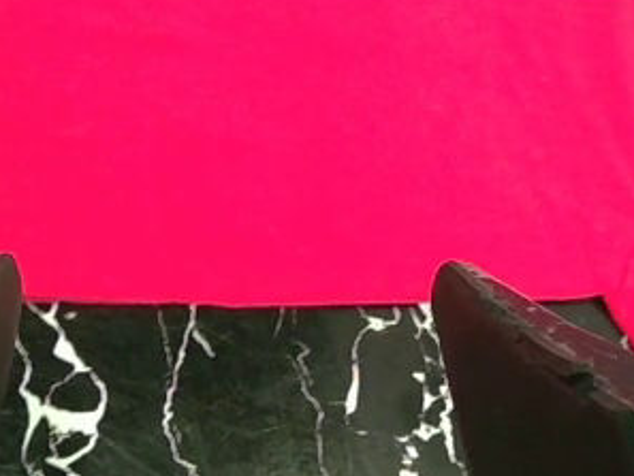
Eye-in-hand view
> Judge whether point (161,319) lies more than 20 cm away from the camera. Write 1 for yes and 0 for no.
1
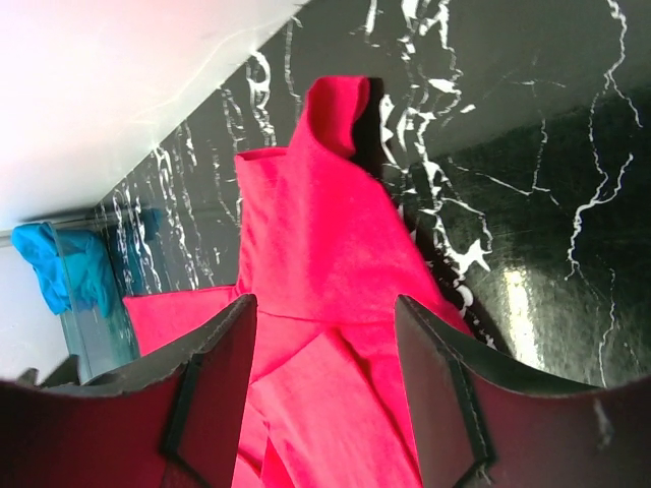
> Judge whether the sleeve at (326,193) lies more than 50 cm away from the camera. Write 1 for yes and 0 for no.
0
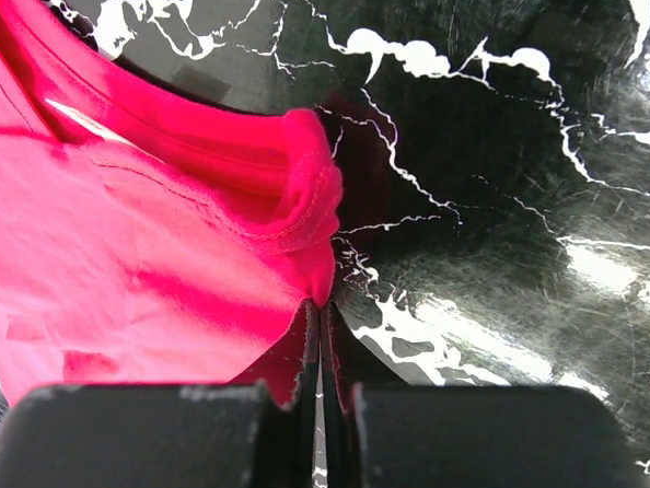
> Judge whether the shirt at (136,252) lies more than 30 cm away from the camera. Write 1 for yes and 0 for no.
0
